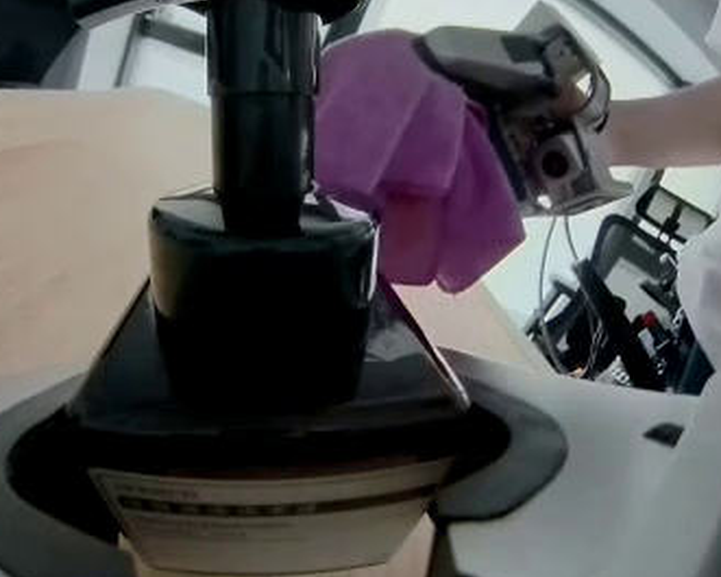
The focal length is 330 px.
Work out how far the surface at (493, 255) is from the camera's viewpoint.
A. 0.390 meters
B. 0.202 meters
B
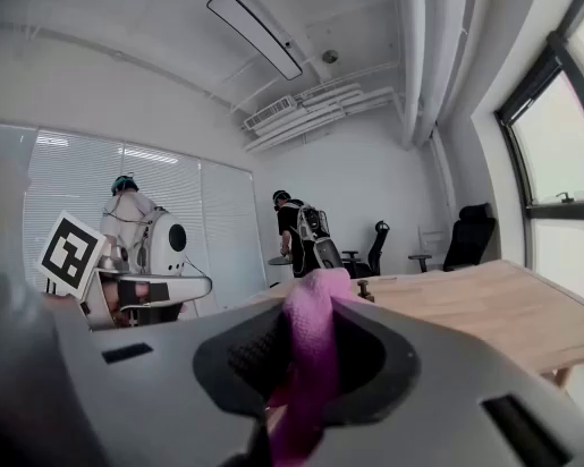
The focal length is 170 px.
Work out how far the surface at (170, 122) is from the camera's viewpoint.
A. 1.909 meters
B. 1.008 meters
A
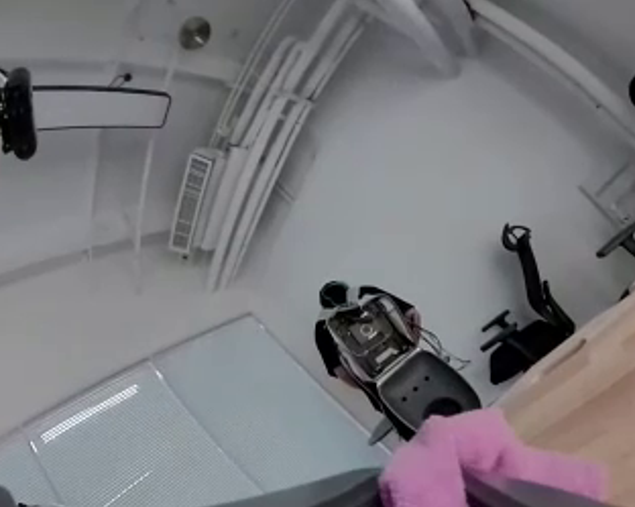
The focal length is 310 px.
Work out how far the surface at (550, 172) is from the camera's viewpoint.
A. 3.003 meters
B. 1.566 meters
B
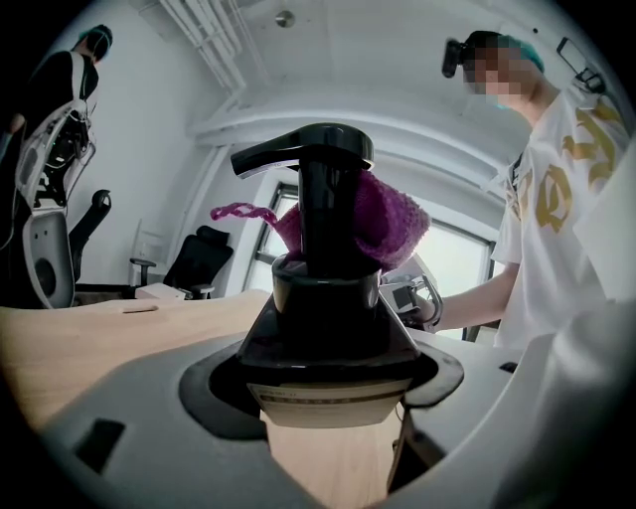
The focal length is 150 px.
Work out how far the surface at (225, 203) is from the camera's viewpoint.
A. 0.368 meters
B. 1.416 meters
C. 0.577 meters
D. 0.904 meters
B
